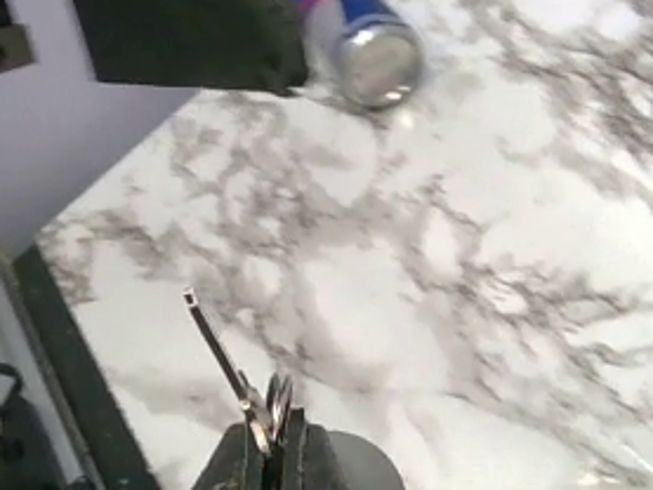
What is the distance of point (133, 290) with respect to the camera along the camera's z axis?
58.6 centimetres

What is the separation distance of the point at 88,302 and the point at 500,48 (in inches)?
11.96

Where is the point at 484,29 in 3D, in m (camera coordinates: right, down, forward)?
(0.095, -0.129, 0.574)

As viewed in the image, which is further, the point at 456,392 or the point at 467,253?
the point at 467,253

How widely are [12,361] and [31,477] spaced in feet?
0.425

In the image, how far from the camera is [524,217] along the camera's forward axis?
464 mm

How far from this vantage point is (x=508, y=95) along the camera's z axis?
20.75 inches

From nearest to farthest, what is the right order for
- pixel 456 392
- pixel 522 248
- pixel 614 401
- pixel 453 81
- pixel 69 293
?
pixel 614 401
pixel 456 392
pixel 522 248
pixel 453 81
pixel 69 293

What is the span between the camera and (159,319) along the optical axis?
557 millimetres

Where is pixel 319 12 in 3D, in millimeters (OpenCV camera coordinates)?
(-5, -141, 583)

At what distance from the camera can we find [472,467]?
39.0cm

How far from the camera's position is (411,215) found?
50.4 centimetres

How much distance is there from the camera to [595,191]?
45.3cm

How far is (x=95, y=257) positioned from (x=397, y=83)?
0.771 feet

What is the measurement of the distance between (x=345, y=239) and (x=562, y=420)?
179mm

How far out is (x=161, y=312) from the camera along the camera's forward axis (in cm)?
55.9

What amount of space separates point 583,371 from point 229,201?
275 mm

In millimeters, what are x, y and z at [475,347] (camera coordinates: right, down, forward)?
(69, 48, 429)

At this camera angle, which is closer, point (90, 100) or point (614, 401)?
point (614, 401)

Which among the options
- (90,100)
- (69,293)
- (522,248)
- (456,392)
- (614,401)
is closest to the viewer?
(614,401)

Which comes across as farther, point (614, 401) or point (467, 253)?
point (467, 253)

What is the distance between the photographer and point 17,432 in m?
0.539
